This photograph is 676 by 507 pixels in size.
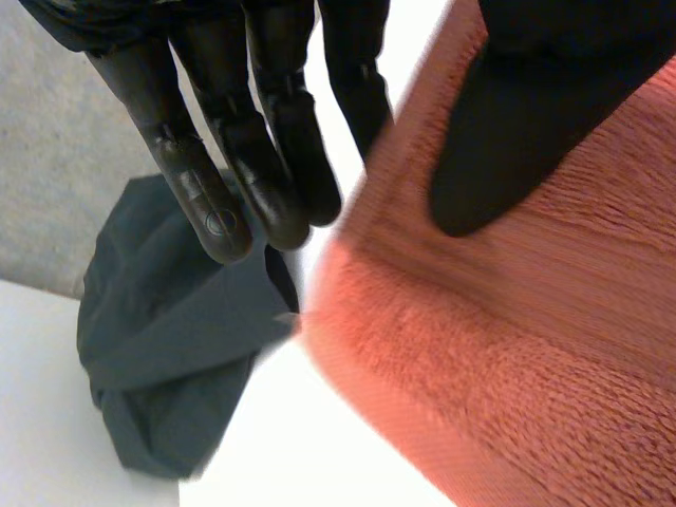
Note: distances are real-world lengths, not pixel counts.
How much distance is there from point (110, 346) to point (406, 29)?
1.105 feet

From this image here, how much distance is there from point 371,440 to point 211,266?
0.208m

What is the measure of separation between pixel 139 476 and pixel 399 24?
45.6 cm

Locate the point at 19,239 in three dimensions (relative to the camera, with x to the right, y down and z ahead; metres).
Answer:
(-0.408, -0.023, 0.524)

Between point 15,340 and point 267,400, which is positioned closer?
point 267,400

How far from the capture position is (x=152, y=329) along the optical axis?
0.999 feet

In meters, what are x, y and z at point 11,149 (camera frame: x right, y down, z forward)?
(-0.388, -0.128, 0.487)

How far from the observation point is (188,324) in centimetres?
29.8

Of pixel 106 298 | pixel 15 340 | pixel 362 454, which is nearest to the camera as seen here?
pixel 362 454

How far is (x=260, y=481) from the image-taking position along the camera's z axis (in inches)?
10.25

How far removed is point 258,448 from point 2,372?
322 millimetres

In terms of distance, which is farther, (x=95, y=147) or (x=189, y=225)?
(x=95, y=147)

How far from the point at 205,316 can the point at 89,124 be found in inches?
14.38

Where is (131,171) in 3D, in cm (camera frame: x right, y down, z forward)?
(-27.4, -11.3, 54.5)

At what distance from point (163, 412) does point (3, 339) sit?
0.268 meters

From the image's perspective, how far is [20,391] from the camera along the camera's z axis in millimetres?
409

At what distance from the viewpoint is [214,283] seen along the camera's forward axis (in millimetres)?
292

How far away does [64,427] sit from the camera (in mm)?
392

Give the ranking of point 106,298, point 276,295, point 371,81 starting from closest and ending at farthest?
point 371,81, point 276,295, point 106,298

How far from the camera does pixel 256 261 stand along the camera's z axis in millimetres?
277

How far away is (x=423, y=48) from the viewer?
0.290 m

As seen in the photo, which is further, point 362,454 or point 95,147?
point 95,147

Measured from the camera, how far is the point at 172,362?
0.306m
